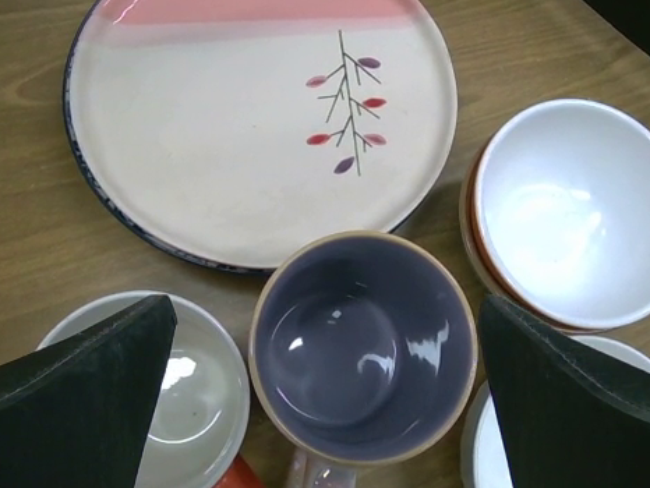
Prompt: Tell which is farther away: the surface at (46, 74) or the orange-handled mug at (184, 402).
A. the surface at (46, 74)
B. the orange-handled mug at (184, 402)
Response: A. the surface at (46, 74)

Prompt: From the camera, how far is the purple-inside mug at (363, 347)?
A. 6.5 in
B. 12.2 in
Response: B. 12.2 in

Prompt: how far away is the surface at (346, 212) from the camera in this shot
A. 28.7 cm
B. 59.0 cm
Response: A. 28.7 cm

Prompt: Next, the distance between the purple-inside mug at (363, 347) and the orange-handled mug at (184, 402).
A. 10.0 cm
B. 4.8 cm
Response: A. 10.0 cm

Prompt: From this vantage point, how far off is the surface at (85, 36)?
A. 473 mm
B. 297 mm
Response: B. 297 mm

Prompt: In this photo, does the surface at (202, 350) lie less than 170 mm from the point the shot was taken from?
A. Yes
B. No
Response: B. No

